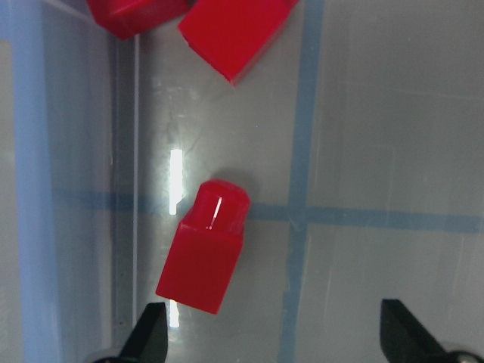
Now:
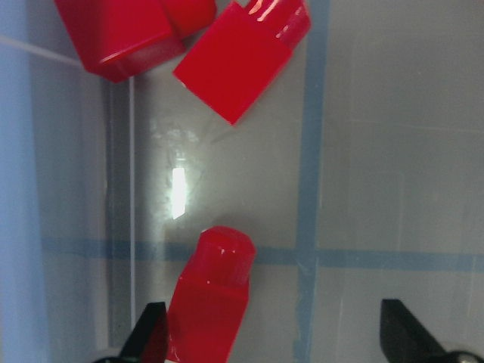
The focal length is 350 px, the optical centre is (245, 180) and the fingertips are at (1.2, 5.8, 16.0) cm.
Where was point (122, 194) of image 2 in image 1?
[126, 148]
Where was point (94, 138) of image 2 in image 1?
[101, 93]
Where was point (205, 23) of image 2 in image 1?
out of view
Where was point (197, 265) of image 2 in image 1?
[196, 212]
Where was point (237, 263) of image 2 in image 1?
[233, 211]
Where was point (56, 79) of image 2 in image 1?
[67, 30]
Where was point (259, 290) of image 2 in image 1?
[252, 243]
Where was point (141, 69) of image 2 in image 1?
[146, 26]
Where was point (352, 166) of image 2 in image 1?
[345, 128]
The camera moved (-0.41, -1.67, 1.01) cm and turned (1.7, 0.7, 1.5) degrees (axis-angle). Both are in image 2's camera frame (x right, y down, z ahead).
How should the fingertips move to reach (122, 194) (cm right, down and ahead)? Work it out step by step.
In image 1: (126, 148)
Lens distortion: small
Corrected for the turn = (126, 148) rotated by (-1.7, -0.7, -1.5) degrees = (121, 162)
Shift in y = 162 - 194 = -32 px
Pixels from centre = 162 - 180 = -18 px
Depth = (focal length · move down - pixels from centre · move ahead) / shift = (350 · (-1.67) - (-18) · 1.01) / (-32) = (-584.5 - (-18.18)) / (-32) = -566.32 / (-32) = 17.7 cm
Right of the camera = (x - centre x) · depth / focal length = (122 - 245) · 17.7 / 350 = -6.2 cm
Down from the camera = (y - centre y) · depth / focal length = (194 - 180) · 17.7 / 350 = 0.7 cm
Offset = (right, down, depth) - fingertips = (-6.2, 0.7, 17.7) - (1.2, 5.8, 16.0) = (-7.4, -5.1, 1.7) cm
Between the fingers? no
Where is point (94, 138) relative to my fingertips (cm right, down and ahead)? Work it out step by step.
In image 1: (101, 93)
Lens distortion: small
Corrected for the turn = (101, 93) rotated by (-1.7, -0.7, -1.5) degrees = (95, 107)
Shift in y = 107 - 138 = -31 px
Pixels from centre = 107 - 180 = -73 px
Depth = (focal length · move down - pixels from centre · move ahead) / shift = (350 · (-1.67) - (-73) · 1.01) / (-31) = (-584.5 - (-73.73)) / (-31) = -510.77 / (-31) = 16.5 cm
Right of the camera = (x - centre x) · depth / focal length = (94 - 245) · 16.5 / 350 = -7.1 cm
Down from the camera = (y - centre y) · depth / focal length = (138 - 180) · 16.5 / 350 = -2.0 cm
Offset = (right, down, depth) - fingertips = (-7.1, -2.0, 16.5) - (1.2, 5.8, 16.0) = (-8.3, -7.8, 0.5) cm
Between the fingers? no
